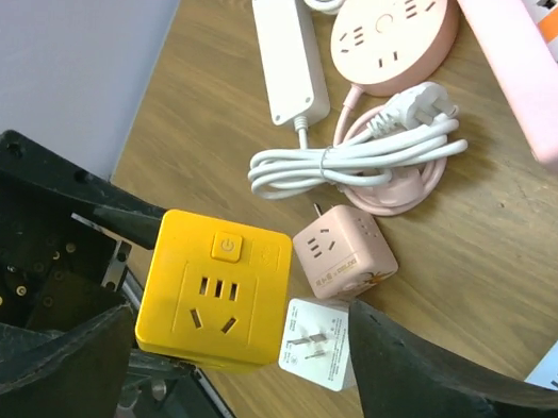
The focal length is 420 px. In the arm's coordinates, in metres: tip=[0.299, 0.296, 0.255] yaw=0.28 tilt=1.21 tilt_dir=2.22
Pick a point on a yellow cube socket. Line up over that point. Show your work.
Yellow cube socket: pixel (213, 304)
Where the gripper would land: (460, 322)
Offset right in the image ≈ -0.024 m
Offset up in the image ≈ 0.004 m
Image right, in the arm's axes = (cos(yaw), sin(yaw)) = (cos(0.28), sin(0.28)) = (0.961, 0.276)
Image up, in the arm's axes = (-sin(yaw), cos(yaw)) = (-0.276, 0.961)
Move = offset right × image right + offset up × image up = -0.024 × (0.961, 0.276) + 0.004 × (-0.276, 0.961) = (-0.024, -0.003) m
Target = tip + move = (0.299, 0.296) + (-0.024, -0.003) = (0.275, 0.293) m
Distance to move = √((-0.024)² + (-0.003)²) = 0.024 m
Lined up before moving (within 0.02 m)? 0.024 ≥ 0.02, so no
